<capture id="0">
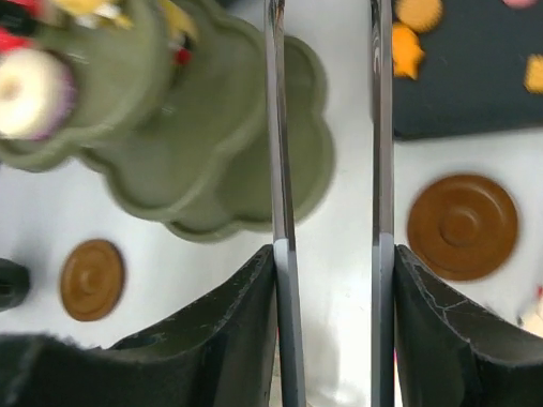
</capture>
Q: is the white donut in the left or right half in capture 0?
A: Left.
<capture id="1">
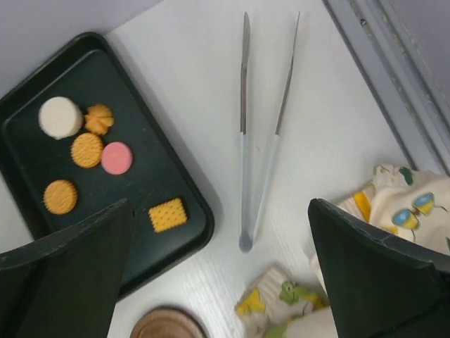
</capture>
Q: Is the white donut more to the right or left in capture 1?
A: Left.
